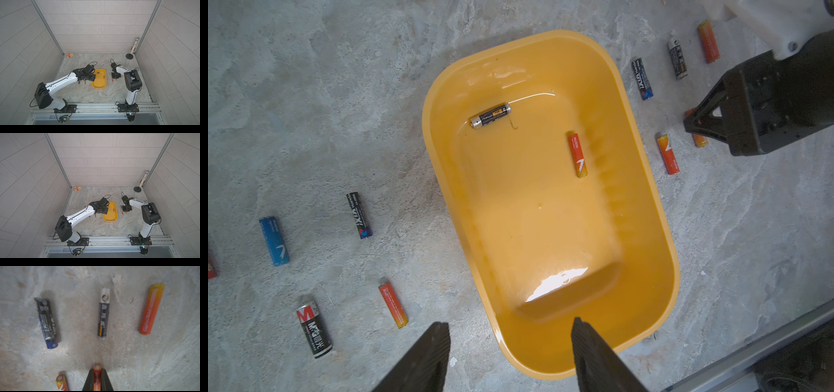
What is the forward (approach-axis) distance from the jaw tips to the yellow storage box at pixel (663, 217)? 100 millimetres along the approach axis.
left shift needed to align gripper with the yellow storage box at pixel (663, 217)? no
